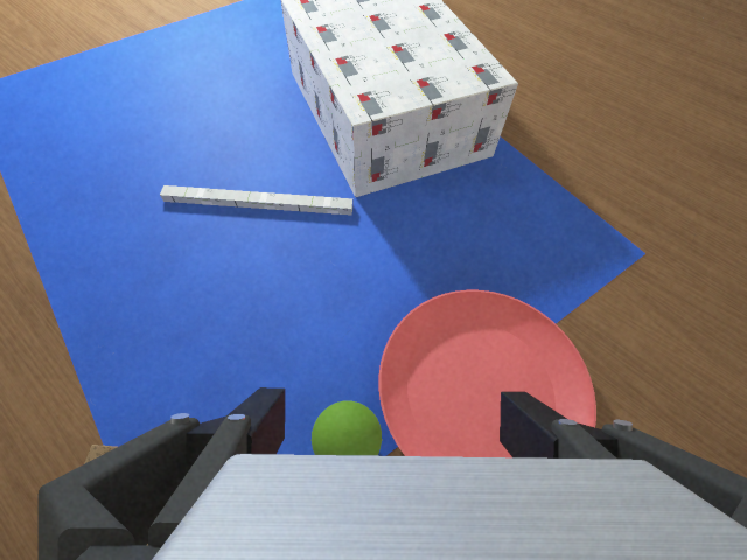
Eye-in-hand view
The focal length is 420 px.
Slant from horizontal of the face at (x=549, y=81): 0°
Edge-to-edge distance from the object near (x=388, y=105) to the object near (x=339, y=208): 0.9 cm
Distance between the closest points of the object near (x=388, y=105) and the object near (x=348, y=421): 18.8 cm
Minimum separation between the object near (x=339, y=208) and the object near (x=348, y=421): 16.9 cm
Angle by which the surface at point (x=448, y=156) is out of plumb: 0°
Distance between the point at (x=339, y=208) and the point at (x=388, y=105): 9.2 cm
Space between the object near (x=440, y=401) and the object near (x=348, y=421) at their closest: 0.5 cm
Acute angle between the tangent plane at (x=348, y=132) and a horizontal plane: 90°
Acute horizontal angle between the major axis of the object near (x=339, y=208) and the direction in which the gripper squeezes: 4°
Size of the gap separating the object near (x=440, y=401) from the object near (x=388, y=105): 12.5 cm
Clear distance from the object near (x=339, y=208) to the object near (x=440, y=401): 11.0 cm
